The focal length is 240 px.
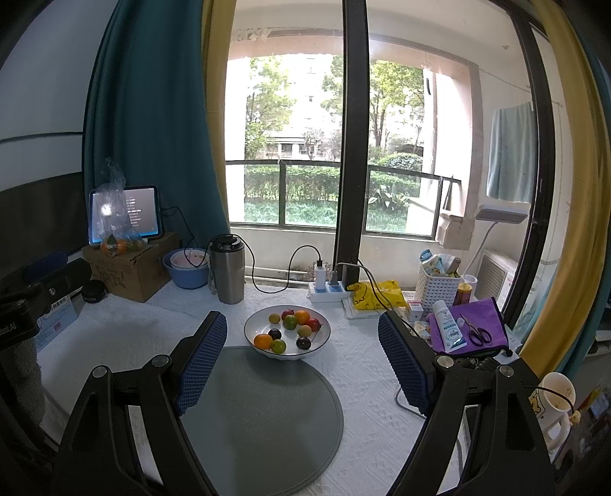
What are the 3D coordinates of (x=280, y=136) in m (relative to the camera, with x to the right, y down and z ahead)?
(-0.189, -1.010, 1.924)

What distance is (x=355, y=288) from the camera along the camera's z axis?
57.9cm

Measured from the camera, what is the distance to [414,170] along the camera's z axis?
199.8 cm

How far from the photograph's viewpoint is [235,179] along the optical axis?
81.72 inches

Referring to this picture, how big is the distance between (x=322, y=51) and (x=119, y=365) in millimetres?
2422

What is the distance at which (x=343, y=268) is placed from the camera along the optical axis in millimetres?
632

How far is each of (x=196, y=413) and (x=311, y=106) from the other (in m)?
2.158

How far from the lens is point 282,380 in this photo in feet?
1.174

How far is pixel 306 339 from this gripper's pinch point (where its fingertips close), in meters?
0.329

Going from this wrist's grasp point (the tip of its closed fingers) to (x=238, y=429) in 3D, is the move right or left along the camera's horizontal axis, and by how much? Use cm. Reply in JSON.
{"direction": "left", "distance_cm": 9.3}

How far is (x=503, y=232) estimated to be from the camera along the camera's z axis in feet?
5.359

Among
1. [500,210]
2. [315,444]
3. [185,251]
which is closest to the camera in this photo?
[315,444]

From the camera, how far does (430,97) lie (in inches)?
67.44

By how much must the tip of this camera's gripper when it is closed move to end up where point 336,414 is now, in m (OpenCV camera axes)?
(0.052, 0.215, 0.163)

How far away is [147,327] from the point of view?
43.9cm

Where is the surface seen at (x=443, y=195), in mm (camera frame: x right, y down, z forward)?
(1415, -544, 2002)

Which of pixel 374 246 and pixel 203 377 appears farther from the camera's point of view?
pixel 374 246

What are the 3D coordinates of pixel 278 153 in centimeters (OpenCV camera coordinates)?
(-21.0, -85.8, 198.2)

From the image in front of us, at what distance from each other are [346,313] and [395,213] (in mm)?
1840

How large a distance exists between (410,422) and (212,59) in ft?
2.789

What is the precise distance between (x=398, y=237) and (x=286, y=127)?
1433 millimetres

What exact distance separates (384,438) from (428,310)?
35.8 cm

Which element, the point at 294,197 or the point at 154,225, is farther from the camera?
the point at 294,197

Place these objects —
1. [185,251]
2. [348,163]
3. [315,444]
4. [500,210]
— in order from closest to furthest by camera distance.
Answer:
[315,444] → [500,210] → [348,163] → [185,251]

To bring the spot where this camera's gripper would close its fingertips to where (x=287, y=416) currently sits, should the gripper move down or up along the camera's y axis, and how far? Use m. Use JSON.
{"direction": "down", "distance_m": 0.214}

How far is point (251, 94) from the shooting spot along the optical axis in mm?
1802
